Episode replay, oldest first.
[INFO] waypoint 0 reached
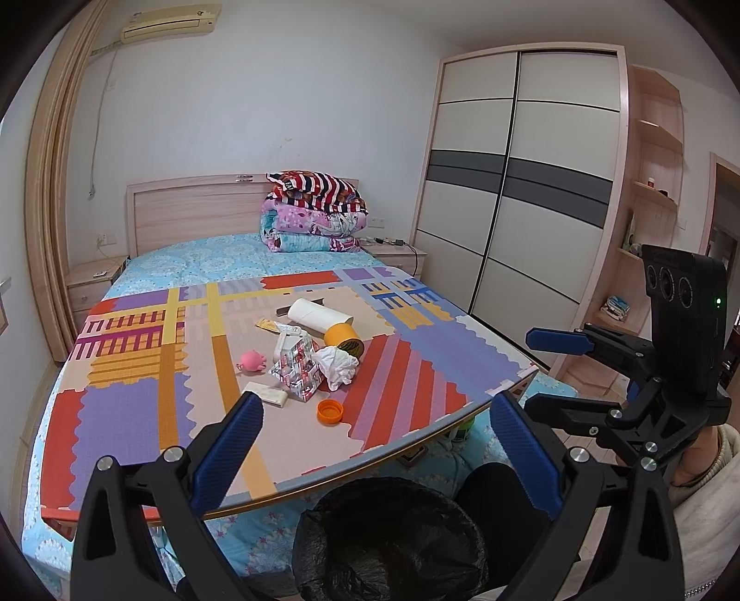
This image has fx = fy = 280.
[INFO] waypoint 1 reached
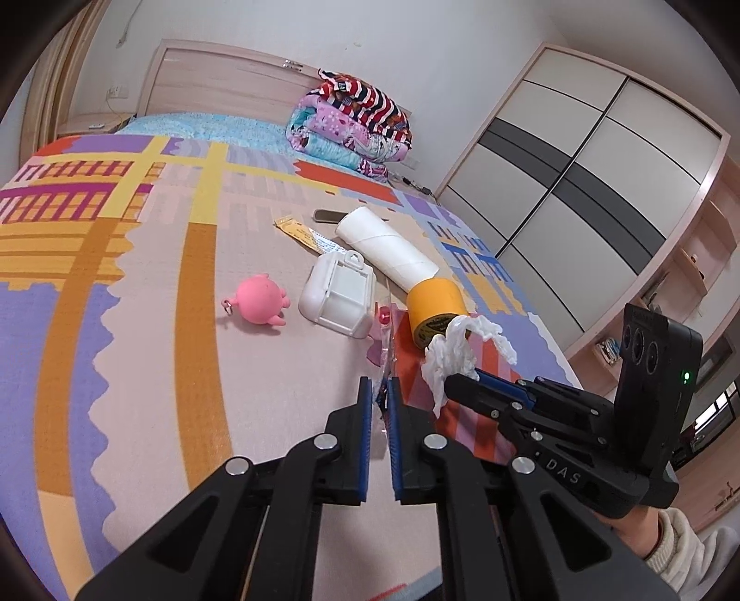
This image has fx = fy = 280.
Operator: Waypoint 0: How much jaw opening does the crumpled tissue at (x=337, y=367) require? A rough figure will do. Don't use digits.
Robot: four centimetres
